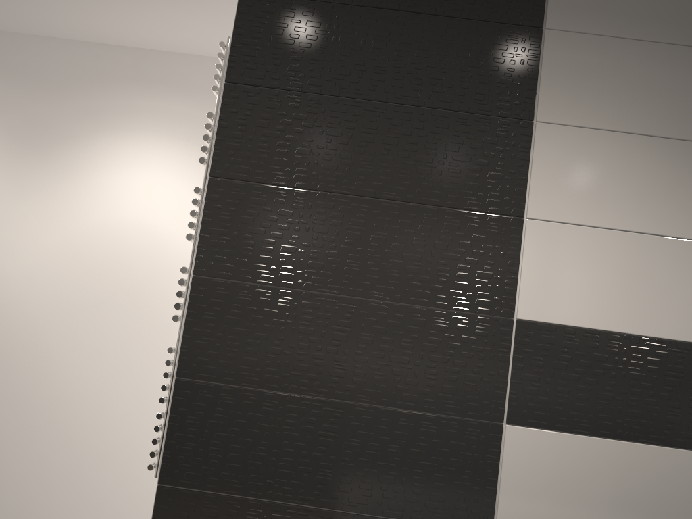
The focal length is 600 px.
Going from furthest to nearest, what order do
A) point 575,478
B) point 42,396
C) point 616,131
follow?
point 42,396
point 616,131
point 575,478

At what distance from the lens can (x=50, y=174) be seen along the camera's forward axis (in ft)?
9.59

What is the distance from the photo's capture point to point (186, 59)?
9.80 ft

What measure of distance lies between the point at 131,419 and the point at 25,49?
190 cm

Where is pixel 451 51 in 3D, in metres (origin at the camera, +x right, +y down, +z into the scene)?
(0.30, -0.54, 1.72)

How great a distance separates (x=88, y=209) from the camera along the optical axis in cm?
290

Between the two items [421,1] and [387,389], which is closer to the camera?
[387,389]

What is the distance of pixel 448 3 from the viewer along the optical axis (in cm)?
174

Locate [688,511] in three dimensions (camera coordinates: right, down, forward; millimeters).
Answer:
(893, 707, 1560)

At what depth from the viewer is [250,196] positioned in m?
1.68

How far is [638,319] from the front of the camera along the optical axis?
1.62 metres

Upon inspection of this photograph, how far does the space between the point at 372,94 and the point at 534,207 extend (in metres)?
0.56

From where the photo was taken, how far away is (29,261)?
2.87 meters

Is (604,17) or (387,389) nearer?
(387,389)

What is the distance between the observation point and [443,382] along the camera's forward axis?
1609 mm

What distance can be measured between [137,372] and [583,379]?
2.02 metres

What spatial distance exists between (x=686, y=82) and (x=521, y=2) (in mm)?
519

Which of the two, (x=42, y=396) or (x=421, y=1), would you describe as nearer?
(x=421, y=1)

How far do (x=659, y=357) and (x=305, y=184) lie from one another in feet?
3.50

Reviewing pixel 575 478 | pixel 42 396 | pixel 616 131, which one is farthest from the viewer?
pixel 42 396

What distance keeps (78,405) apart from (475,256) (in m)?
2.09

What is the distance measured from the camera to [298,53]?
5.68 ft

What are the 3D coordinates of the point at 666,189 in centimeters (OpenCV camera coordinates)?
(89, -14, 167)
